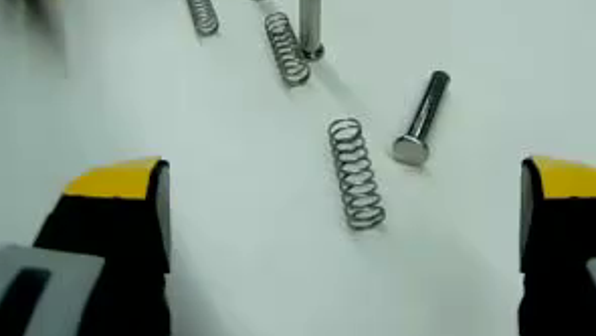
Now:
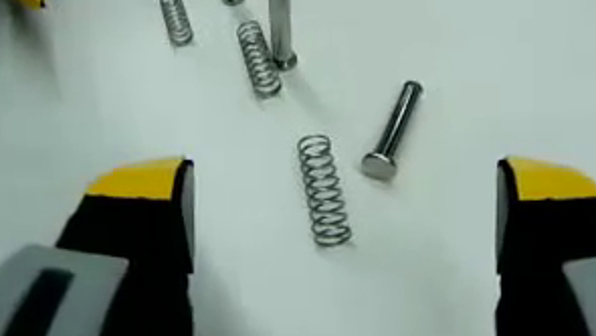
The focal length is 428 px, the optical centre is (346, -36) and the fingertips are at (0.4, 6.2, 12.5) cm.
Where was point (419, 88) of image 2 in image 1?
[446, 78]
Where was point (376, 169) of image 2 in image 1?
[408, 153]
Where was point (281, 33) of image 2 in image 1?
[310, 24]
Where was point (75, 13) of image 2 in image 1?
[93, 4]
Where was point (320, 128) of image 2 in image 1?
[351, 113]
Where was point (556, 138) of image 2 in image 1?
[574, 134]
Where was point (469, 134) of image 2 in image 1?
[494, 124]
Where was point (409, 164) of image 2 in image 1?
[440, 149]
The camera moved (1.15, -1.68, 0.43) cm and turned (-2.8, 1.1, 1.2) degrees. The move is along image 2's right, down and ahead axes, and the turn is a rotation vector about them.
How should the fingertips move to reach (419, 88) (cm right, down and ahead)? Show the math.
Same point in image 1: (446, 78)
Lens distortion: small
Without the rotation = (446, 78) rotated by (2.8, -1.1, -1.2) degrees = (438, 53)
Parallax in y = 53 - 88 = -35 px
Pixels from centre = 53 - (-36) = 89 px
Depth = (focal length * move down - pixels from centre * move ahead) / parallax = (428 * (-1.68) - 89 * 0.43) / (-35) = (-719.04 - 38.27) / (-35) = -757.31 / (-35) = 21.6 cm
Right of the camera: about 3.8 cm
Down from the camera: about 6.5 cm
Offset = (right, down, depth) - fingertips = (3.8, 6.5, 21.6) - (0.4, 6.2, 12.5) = (3.4, 0.3, 9.1) cm
Would closing now pinch that exact spot? no
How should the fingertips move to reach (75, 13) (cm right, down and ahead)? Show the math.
Same point in image 1: (93, 4)
Lens distortion: too large to triangulate
Depth by eye: about 26.6 cm
Right of the camera: about -19.8 cm
Down from the camera: about 3.5 cm
Offset = (right, down, depth) - fingertips = (-19.8, 3.5, 26.6) - (0.4, 6.2, 12.5) = (-20.2, -2.7, 14.1) cm
Would closing now pinch that exact spot? no
